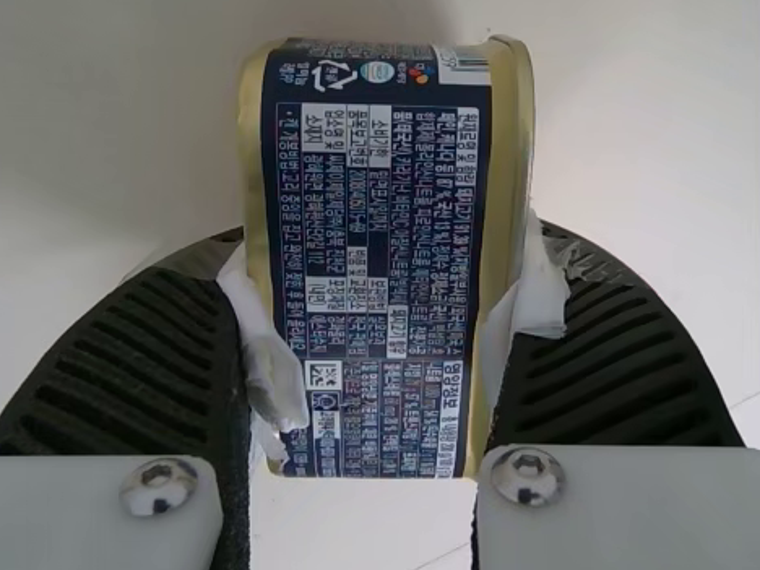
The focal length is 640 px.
I need the length of the can. In cm, please. No need to be exact.
Answer: 8
Is the can more than 9.7 cm in width? Write 1 for yes and 0 for no.
Answer: 0
